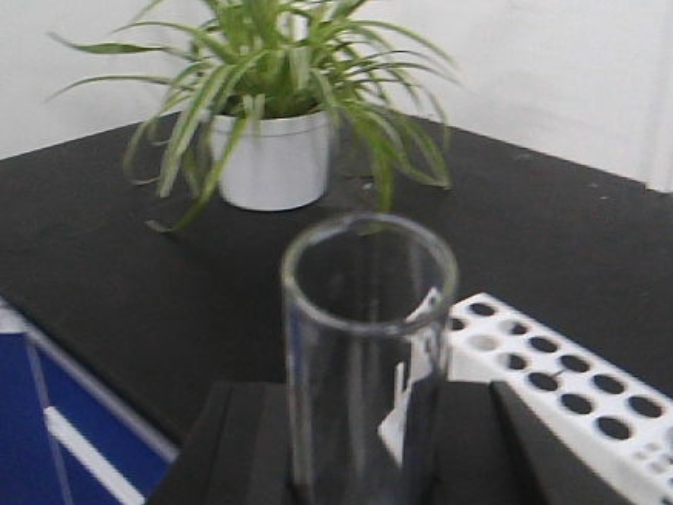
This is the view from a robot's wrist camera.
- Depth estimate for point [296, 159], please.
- 927 mm
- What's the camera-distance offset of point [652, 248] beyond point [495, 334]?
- 308 mm
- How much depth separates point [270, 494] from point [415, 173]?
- 943 mm
